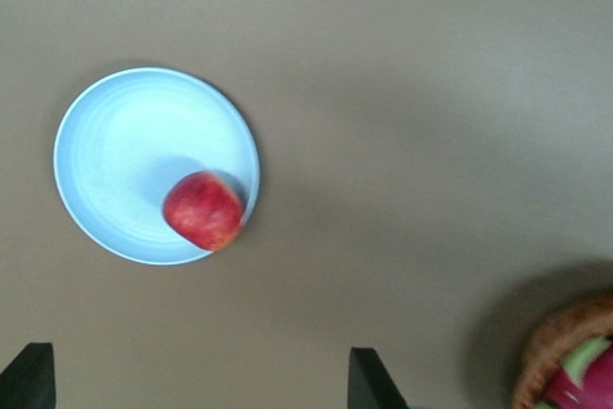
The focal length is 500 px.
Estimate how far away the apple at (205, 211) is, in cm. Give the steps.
True size ≈ 7.5 cm
Edges: (177, 183), (233, 239)
Size in pixels = √((233 - 177)² + (239 - 183)²) = 79 px
Distance = focal length × true size / size in pixels = 500 × 7.5 / 79 = 47.5 cm
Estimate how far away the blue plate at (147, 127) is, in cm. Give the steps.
True size ≈ 19.9 cm
Edges: (82, 230), (228, 100)
Size in pixels = √((228 - 82)² + (230 - 100)²) = 195 px
Distance = focal length × true size / size in pixels = 500 × 19.9 / 195 = 51.0 cm
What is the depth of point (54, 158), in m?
0.48
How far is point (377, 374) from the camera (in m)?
0.13
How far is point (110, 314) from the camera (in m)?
0.57
